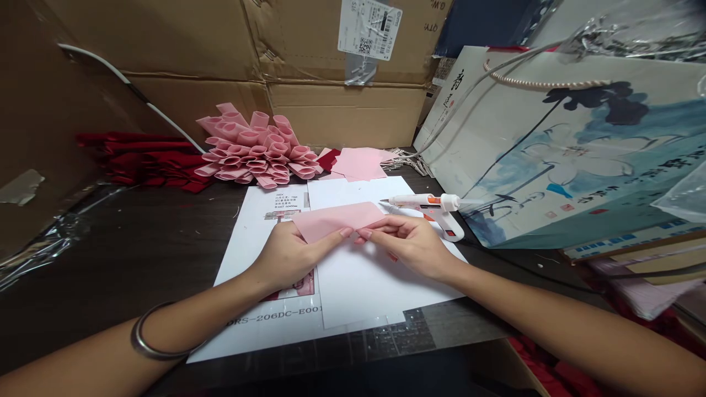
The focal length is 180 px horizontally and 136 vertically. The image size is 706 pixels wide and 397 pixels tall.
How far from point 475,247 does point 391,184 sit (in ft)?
0.672

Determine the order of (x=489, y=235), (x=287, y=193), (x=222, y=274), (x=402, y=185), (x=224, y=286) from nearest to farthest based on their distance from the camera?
(x=224, y=286) < (x=222, y=274) < (x=489, y=235) < (x=287, y=193) < (x=402, y=185)

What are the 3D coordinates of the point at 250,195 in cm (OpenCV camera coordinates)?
(-18.7, -1.0, 32.3)

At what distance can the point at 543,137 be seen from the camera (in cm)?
19.9

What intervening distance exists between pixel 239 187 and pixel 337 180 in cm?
18.9

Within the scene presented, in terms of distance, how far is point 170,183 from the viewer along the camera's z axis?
0.323m

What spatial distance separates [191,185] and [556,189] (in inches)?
20.95

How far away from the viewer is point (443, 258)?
0.595ft

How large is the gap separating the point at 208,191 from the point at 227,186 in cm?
3.2

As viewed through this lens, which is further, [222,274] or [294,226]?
[222,274]

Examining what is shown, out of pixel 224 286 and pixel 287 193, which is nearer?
pixel 224 286

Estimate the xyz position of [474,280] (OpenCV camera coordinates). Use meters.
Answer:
(0.122, 0.108, 0.177)

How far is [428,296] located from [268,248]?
8.01 inches

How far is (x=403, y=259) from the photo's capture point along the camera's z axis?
183 millimetres

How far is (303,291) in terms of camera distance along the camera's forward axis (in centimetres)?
21.0

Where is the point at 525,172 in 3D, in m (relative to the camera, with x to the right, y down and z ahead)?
(0.214, -0.044, 0.218)

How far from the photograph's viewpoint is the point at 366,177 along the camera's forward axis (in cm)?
38.1

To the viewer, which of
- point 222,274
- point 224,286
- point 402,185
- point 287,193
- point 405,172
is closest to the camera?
point 224,286

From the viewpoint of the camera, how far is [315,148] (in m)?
0.420

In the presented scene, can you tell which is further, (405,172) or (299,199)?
(405,172)

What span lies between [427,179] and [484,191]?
0.465 feet

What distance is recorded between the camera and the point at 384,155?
430mm

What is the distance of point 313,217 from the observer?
0.195 m
